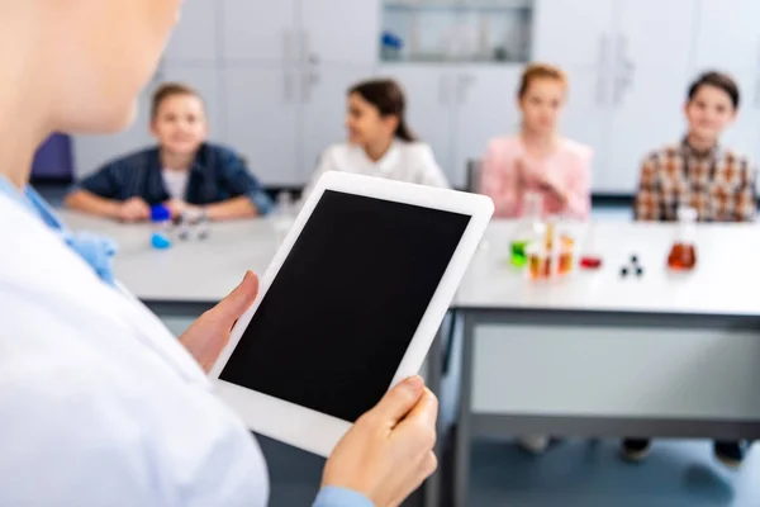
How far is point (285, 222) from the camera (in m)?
2.402
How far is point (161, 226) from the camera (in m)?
2.484
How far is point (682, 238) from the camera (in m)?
2.055
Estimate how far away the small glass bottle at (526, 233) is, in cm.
227.0
